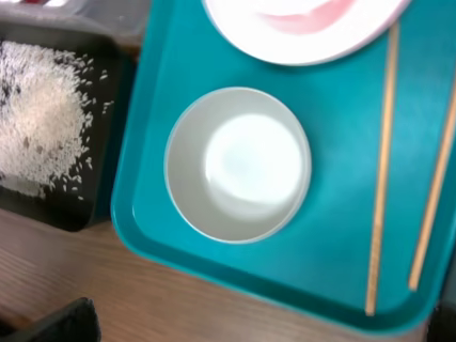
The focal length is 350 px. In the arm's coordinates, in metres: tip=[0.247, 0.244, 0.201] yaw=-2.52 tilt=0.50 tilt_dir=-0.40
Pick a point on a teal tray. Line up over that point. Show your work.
Teal tray: at (190, 53)
Spot straight below the gripper: (328, 229)
Offset right in the picture ≈ -0.132 m
Offset up in the picture ≈ 0.164 m
Picture right, in the arm's axes = (cos(yaw), sin(yaw)) = (cos(-2.52), sin(-2.52)) = (-0.813, -0.582)
Picture up, in the arm's axes = (-sin(yaw), cos(yaw)) = (0.582, -0.813)
Move = offset right · picture right + offset up · picture up = -0.132 · (-0.813, -0.582) + 0.164 · (0.582, -0.813) = (0.203, -0.057) m
Target = tip + move = (0.247, 0.244) + (0.203, -0.057) = (0.450, 0.187) m
Length of the move = √(0.203² + (-0.057)²) = 0.211 m
Lined up to begin with (within 0.02 m)? 0.211 ≥ 0.02, so no
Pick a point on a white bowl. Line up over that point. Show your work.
White bowl: at (238, 164)
Spot straight below the gripper: (328, 229)
Offset right in the picture ≈ -0.080 m
Offset up in the picture ≈ 0.056 m
Picture right, in the arm's axes = (cos(yaw), sin(yaw)) = (cos(-2.52), sin(-2.52)) = (-0.813, -0.582)
Picture up, in the arm's axes = (-sin(yaw), cos(yaw)) = (0.582, -0.813)
Move = offset right · picture right + offset up · picture up = -0.080 · (-0.813, -0.582) + 0.056 · (0.582, -0.813) = (0.098, 0.001) m
Target = tip + move = (0.247, 0.244) + (0.098, 0.001) = (0.345, 0.245) m
Length of the move = √(0.098² + 0.001²) = 0.098 m
Lined up to begin with (within 0.02 m)? 0.098 ≥ 0.02, so no
